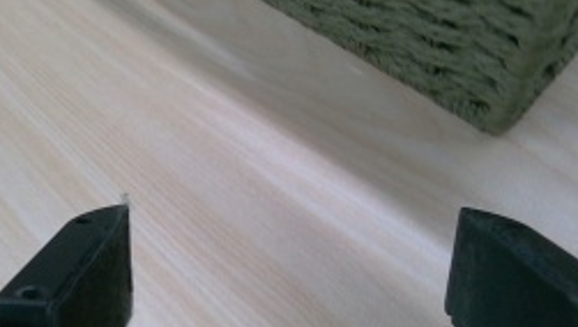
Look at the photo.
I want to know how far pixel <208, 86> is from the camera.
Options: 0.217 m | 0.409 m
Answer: 0.217 m
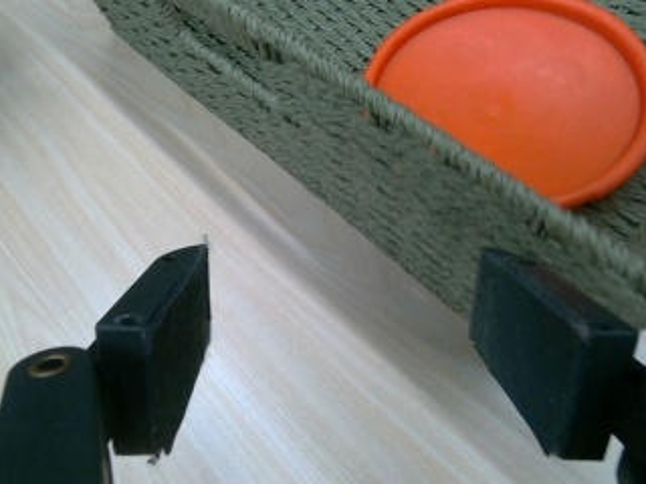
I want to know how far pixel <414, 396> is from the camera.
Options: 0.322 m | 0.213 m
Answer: 0.213 m
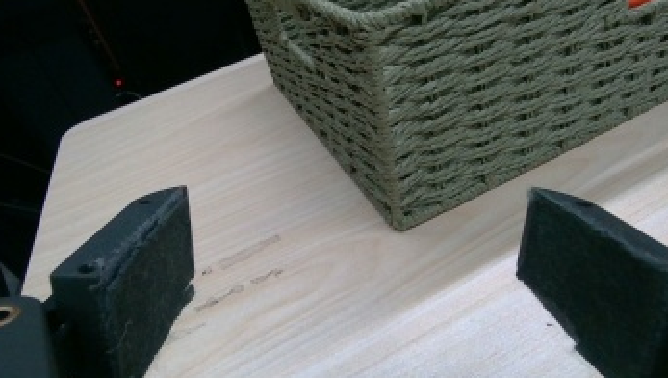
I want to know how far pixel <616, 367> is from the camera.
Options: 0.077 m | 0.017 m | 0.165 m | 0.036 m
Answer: 0.077 m
